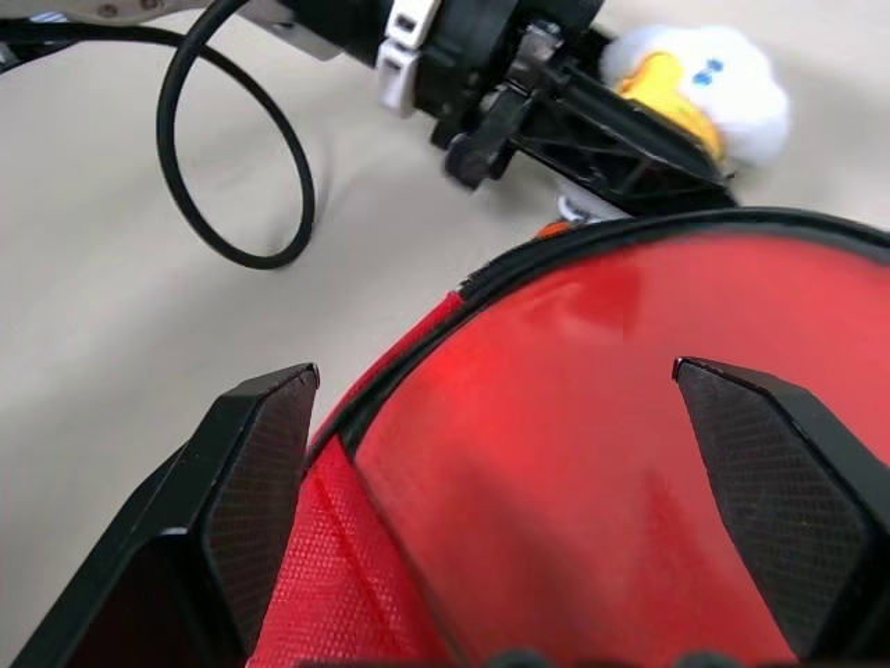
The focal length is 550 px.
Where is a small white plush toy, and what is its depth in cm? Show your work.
Pixel: (702, 77)
Endpoints: (634, 30), (785, 140)
Span in pixels = √((785 - 634)² + (140 - 30)²) = 187 px
Physical span ≈ 6.2 cm
Distance = focal length · physical span / span in pixels = 550 · 6.2 / 187 = 18.2 cm
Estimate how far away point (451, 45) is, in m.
0.157
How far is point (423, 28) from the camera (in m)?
0.157
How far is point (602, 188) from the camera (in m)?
0.171
